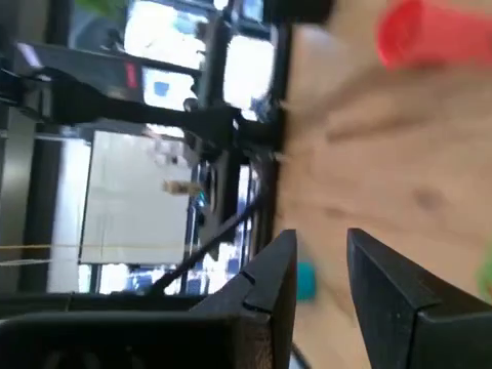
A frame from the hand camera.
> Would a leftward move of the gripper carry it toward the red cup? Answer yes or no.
No
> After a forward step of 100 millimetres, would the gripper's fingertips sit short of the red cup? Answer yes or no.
Yes
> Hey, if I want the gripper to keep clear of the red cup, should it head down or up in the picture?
Down
